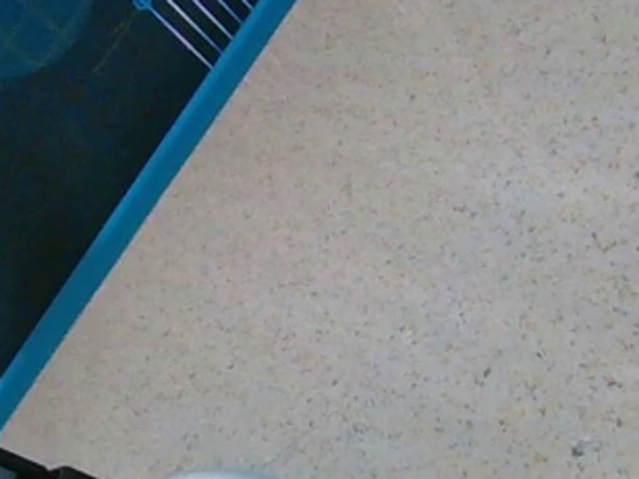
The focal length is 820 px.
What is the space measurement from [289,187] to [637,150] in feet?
0.828

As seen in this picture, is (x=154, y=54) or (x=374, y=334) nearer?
(x=374, y=334)

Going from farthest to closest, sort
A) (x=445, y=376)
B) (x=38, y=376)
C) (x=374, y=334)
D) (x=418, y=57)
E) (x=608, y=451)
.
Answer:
1. (x=38, y=376)
2. (x=418, y=57)
3. (x=374, y=334)
4. (x=445, y=376)
5. (x=608, y=451)

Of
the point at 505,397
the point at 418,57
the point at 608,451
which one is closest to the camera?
the point at 608,451

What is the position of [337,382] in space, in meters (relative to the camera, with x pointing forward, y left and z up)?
(0.467, -0.010, -0.083)

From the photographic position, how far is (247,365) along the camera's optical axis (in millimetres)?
522

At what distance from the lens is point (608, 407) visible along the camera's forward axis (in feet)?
1.190

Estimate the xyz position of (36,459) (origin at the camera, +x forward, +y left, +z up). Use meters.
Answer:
(0.611, 0.224, -0.173)

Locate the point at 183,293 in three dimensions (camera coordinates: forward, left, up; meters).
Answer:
(0.615, 0.105, -0.042)

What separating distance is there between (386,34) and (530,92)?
0.168 meters

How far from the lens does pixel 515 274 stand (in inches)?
17.20

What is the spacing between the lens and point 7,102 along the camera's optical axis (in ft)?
2.322

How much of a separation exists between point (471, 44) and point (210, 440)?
31.6cm

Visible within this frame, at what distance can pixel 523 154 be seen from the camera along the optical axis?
0.483 meters

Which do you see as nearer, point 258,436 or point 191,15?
point 258,436

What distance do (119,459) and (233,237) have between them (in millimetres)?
184

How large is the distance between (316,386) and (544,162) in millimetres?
180

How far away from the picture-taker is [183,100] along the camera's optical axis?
32.00 inches

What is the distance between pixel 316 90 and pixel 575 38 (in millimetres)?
215

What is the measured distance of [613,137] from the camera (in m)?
0.451

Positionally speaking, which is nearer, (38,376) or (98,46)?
(38,376)

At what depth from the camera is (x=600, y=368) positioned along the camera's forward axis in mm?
377

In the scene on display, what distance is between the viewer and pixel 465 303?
0.446m
